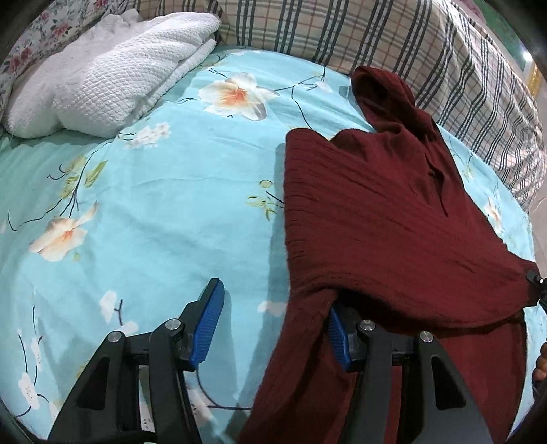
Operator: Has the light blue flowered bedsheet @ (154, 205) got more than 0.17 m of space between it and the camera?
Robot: no
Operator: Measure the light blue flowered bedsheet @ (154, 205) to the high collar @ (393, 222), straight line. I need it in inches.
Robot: Estimated: 6.8 in.
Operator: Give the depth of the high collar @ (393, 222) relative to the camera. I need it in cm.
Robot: Maybe 14.0 cm.
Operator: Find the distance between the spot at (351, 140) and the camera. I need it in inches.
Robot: Its depth is about 7.7 in.
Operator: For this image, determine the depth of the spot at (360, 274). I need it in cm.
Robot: About 10.7 cm.
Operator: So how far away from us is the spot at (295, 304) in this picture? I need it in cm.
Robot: Maybe 10.4 cm.
